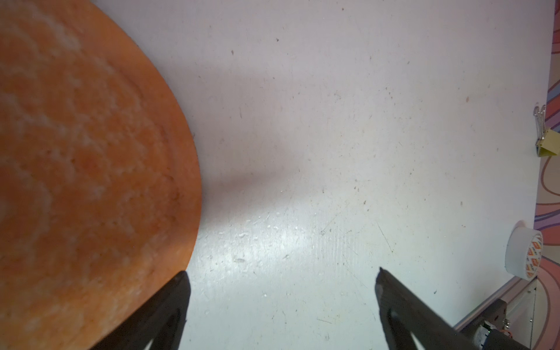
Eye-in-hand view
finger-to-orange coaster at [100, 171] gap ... 10.7 cm.
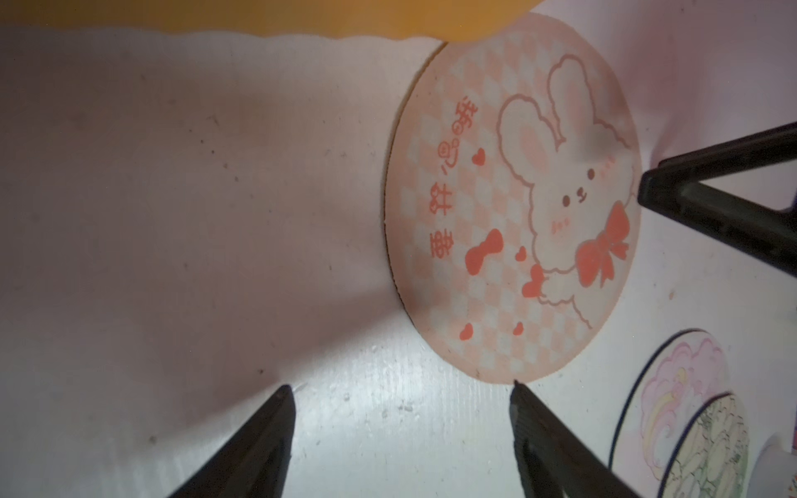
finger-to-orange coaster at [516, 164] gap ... 11.6 cm.
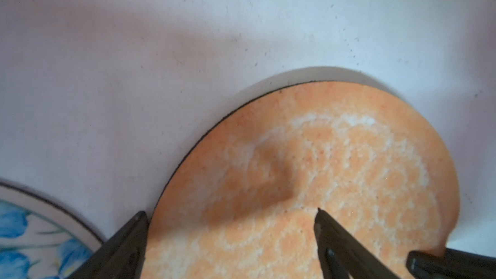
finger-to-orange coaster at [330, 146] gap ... 7.5 cm.
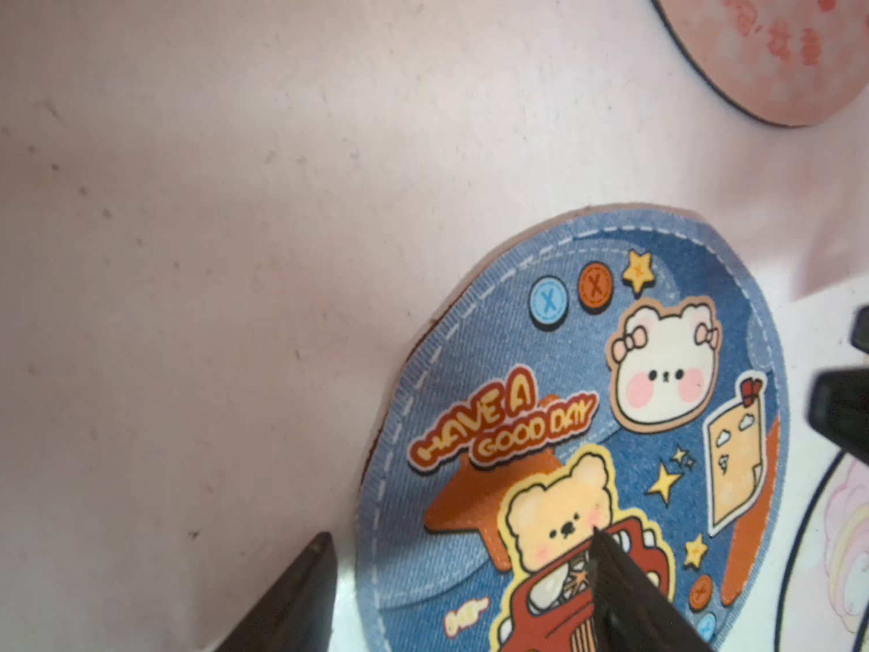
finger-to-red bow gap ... 13.4 cm.
